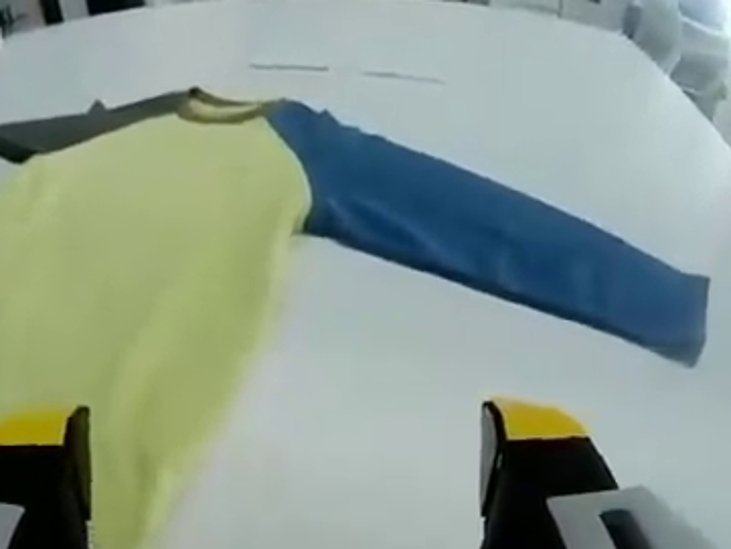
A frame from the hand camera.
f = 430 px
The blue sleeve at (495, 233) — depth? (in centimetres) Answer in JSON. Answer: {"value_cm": 29.7}
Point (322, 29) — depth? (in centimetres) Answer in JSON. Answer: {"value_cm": 69.6}
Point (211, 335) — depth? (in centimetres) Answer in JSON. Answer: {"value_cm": 23.1}
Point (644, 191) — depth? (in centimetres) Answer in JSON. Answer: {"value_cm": 34.4}
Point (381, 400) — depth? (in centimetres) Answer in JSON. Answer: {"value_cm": 21.2}
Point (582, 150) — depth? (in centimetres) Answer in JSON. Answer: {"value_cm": 39.2}
